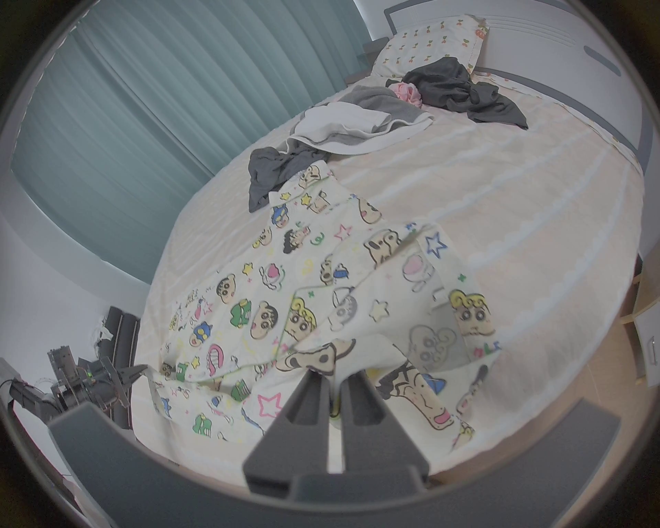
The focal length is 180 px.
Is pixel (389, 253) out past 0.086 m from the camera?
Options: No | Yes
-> Yes
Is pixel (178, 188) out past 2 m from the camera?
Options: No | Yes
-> No
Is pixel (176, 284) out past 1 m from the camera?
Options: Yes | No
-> No
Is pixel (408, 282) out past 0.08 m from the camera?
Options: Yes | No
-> Yes
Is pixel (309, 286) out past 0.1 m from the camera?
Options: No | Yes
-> Yes
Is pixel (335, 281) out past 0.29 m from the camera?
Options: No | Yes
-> No
